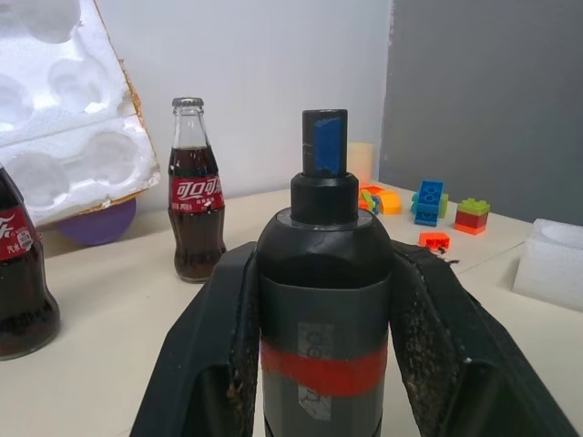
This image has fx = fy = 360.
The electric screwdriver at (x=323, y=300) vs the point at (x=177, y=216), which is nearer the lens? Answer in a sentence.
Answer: Between the electric screwdriver at (x=323, y=300) and the point at (x=177, y=216), the one more in the foreground is the electric screwdriver at (x=323, y=300).
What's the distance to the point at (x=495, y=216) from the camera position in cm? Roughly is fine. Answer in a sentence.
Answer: The camera is separated from the point at (x=495, y=216) by 57 cm.
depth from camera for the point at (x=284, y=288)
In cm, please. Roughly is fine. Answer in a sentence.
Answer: From where the picture was taken, the point at (x=284, y=288) is about 8 cm away.
